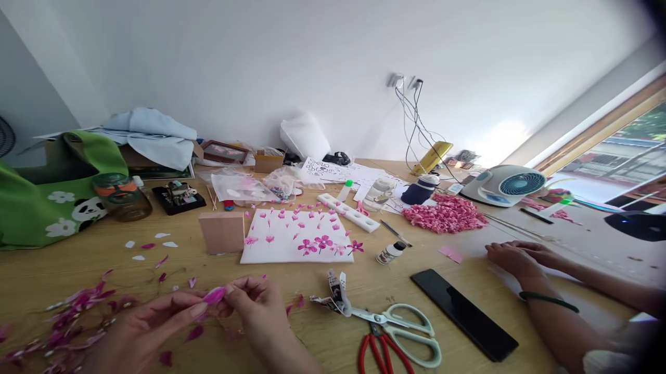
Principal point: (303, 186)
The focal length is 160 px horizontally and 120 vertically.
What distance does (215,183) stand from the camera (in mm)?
558

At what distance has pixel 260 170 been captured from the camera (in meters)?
0.809

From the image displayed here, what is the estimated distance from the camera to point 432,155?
1.092 meters

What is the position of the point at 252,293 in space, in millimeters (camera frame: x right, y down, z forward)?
(-76, 210, 241)

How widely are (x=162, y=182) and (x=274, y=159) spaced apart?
445 mm

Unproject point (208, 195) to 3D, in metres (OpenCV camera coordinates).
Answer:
(-0.347, 0.046, 0.589)

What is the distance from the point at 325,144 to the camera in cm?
107.4

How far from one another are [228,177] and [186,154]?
0.566 feet

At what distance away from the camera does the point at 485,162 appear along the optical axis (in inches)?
65.02

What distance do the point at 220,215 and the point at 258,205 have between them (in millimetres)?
232

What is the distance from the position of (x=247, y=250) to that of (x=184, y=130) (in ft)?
2.112

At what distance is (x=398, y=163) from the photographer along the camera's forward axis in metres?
1.450

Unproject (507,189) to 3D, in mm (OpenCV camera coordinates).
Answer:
(1048, 23, 840)

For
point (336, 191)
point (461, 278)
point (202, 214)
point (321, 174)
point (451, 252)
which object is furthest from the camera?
point (321, 174)

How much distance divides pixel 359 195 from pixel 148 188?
0.797 m

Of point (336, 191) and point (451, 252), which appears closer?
point (451, 252)

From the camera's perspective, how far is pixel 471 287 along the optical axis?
39.6cm

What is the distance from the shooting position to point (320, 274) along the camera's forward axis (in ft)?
1.200

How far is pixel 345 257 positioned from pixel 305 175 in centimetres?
53.7

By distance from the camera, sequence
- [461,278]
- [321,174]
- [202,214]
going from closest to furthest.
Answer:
1. [202,214]
2. [461,278]
3. [321,174]

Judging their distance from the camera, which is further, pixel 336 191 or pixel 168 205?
pixel 336 191

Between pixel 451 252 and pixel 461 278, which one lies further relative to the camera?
pixel 451 252

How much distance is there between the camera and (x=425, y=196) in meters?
0.720
